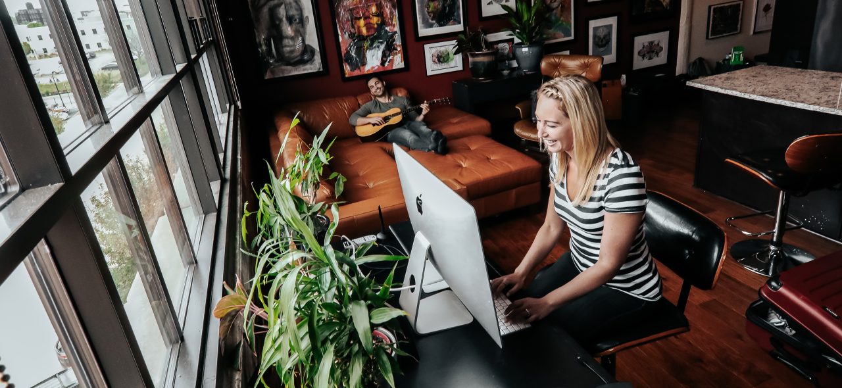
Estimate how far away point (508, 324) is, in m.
1.44
